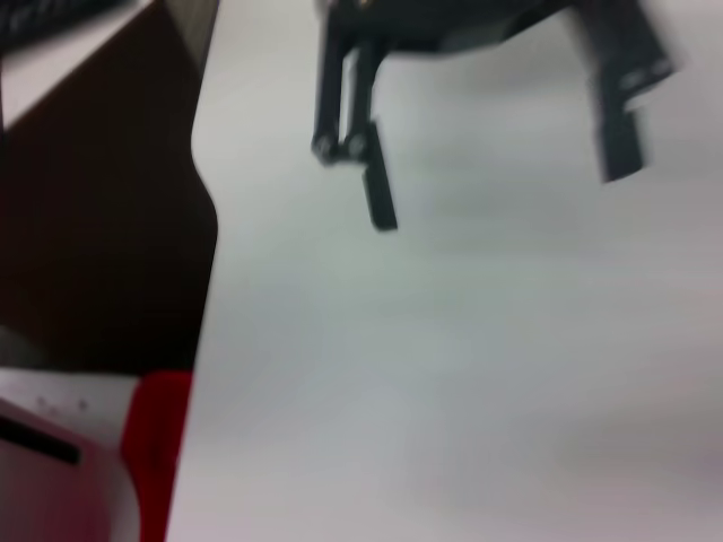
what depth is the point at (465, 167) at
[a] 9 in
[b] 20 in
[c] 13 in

c

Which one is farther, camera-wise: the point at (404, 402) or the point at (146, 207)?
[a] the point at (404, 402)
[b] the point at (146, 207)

b

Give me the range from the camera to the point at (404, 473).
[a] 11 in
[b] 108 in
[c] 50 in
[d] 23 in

a

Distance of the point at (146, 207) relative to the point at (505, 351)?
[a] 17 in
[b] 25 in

b

